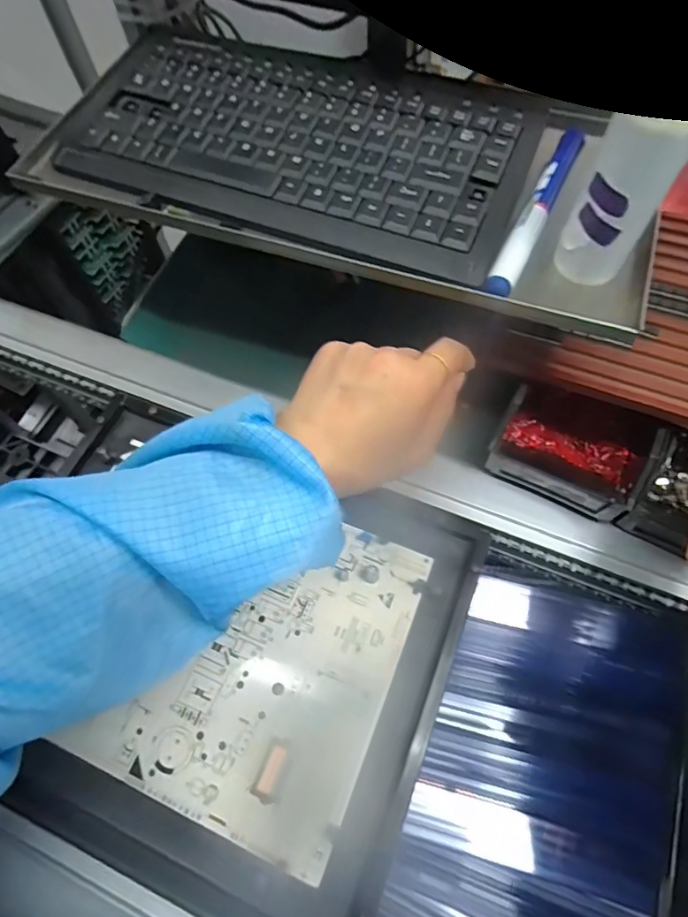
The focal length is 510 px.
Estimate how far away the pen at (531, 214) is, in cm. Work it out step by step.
Edges: (577, 130), (494, 296)
Actual size parallel to the image plane ≈ 11.2 cm
Size in pixels = √((577 − 494)² + (296 − 130)²) = 186 px
Depth = focal length × actual size ÷ size in pixels = 510 × 11.2 ÷ 186 = 30.7 cm
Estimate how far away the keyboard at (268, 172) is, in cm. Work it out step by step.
Edges: (65, 131), (503, 240)
Actual size parallel to the image plane ≈ 29.8 cm
Size in pixels = √((503 − 65)² + (240 − 131)²) = 451 px
Depth = focal length × actual size ÷ size in pixels = 510 × 29.8 ÷ 451 = 33.7 cm
